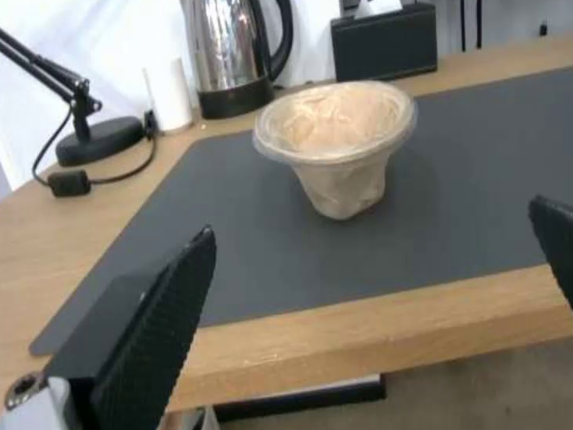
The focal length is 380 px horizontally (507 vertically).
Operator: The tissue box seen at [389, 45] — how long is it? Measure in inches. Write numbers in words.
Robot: eight inches
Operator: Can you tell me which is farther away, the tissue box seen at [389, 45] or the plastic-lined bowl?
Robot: the tissue box
